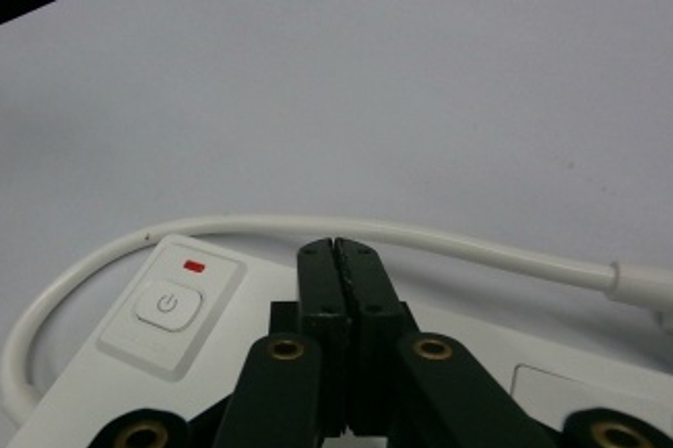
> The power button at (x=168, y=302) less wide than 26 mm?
yes
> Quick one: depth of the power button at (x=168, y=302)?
around 122 mm
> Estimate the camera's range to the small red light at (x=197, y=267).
around 129 mm
